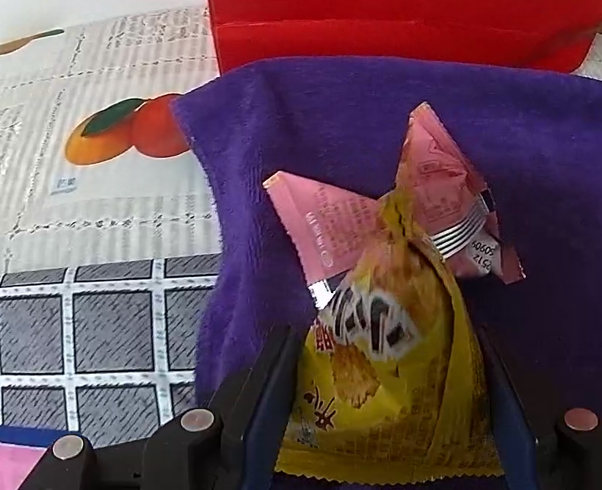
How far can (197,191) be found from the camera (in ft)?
0.694

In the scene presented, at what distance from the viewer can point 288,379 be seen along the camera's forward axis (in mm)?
105

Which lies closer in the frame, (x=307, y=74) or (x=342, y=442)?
(x=342, y=442)

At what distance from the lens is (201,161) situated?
0.654 feet

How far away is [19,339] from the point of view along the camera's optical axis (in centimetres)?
17.1

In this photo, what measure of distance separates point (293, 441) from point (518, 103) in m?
0.199

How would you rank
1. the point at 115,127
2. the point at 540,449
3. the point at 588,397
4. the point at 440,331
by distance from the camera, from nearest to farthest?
the point at 540,449, the point at 440,331, the point at 588,397, the point at 115,127

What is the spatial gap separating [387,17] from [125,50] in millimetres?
178

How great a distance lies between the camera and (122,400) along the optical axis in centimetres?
16.3

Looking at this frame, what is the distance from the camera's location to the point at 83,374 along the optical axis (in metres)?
0.166

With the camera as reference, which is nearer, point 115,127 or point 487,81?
point 487,81

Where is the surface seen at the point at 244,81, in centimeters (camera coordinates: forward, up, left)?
(19.4, 7.3, 2.8)

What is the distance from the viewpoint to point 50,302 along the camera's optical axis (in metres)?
0.179

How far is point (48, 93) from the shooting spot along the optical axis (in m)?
0.250

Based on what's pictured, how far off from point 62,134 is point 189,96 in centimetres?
9.5

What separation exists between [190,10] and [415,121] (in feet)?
0.709

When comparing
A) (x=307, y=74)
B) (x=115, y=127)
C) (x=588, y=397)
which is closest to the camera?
(x=588, y=397)

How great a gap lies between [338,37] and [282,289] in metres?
0.129

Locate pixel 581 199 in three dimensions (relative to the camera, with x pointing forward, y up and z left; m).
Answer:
(0.202, 0.023, -0.145)

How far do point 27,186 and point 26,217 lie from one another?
0.071 ft

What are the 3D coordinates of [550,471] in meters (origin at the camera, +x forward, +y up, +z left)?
(0.064, -0.041, -0.042)

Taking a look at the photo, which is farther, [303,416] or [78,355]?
[78,355]

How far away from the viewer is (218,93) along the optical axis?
0.640 ft
